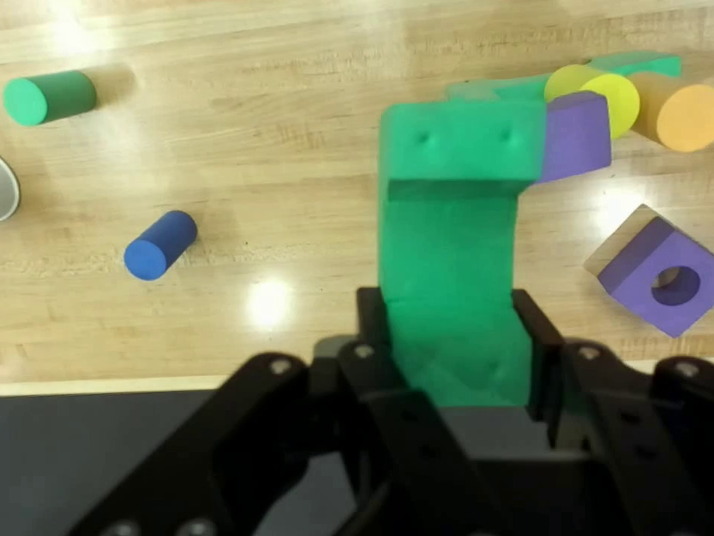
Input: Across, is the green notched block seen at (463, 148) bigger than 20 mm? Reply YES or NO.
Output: YES.
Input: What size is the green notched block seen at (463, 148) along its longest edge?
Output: 77 mm.
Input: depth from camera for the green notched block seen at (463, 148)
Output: 134 mm.
